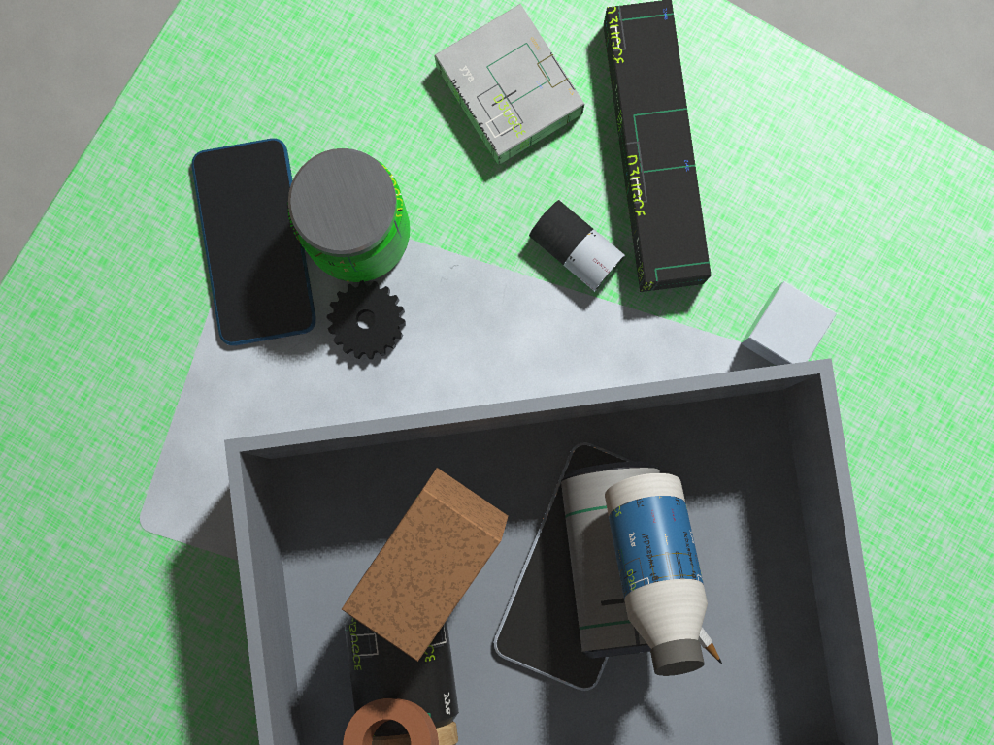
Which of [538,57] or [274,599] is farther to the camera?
[538,57]

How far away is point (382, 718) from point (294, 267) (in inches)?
12.61

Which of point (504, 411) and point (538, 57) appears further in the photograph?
point (538, 57)

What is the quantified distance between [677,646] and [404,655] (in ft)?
0.61

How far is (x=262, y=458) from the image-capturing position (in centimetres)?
96.3

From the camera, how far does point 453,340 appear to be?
1.00 metres

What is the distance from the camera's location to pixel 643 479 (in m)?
0.87

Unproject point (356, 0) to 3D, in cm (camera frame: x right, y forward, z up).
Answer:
(-10.2, 103.1, 27.0)

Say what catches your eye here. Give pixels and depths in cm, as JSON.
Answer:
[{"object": "block", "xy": [788, 326], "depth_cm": 96.9}, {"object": "phone", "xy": [252, 242], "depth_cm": 100.5}]

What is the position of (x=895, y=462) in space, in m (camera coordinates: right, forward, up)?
(0.279, 0.996, -0.063)

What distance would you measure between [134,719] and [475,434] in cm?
30.7

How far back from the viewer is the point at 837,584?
91.2cm

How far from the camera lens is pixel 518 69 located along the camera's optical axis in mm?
997

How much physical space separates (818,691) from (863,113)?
41.0 cm

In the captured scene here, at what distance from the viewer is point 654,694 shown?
38.49 inches

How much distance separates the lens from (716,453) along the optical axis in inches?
39.12

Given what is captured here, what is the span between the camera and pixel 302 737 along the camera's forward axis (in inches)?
38.24

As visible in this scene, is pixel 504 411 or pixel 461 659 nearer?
pixel 504 411
